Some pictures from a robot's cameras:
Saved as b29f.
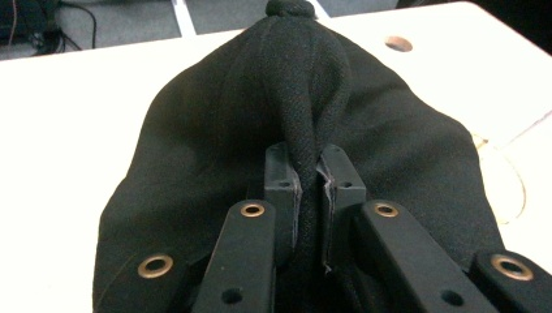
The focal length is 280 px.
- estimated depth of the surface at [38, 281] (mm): 206
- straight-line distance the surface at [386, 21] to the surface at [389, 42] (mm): 54
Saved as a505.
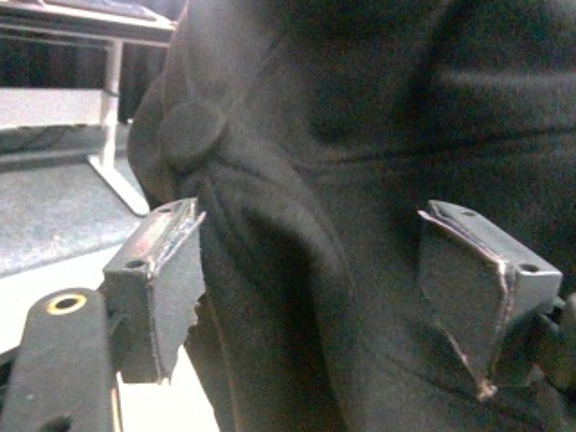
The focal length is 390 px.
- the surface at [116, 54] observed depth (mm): 1796
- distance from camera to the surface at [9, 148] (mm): 1805
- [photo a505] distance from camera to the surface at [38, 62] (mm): 1767
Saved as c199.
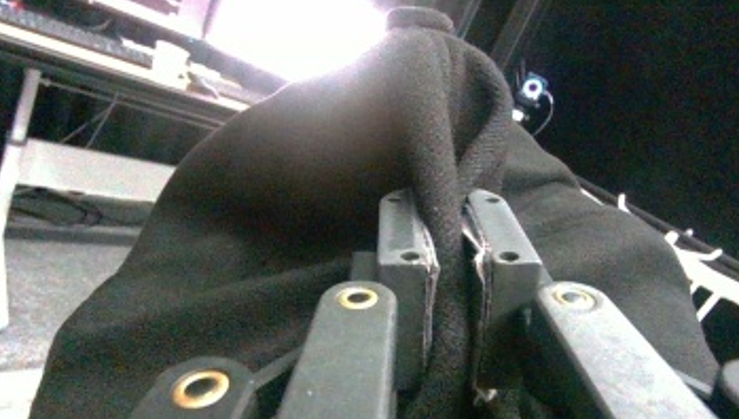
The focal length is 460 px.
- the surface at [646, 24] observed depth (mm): 1577
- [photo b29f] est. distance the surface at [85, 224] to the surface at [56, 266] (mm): 34
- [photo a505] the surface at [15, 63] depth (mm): 1698
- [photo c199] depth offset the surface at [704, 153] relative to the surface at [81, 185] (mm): -339
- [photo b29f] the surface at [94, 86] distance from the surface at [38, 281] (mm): 205
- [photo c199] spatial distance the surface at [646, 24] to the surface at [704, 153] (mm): 553
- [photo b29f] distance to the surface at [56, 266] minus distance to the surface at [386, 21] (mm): -276
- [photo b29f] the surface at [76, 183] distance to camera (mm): 251
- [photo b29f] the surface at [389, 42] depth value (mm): 463
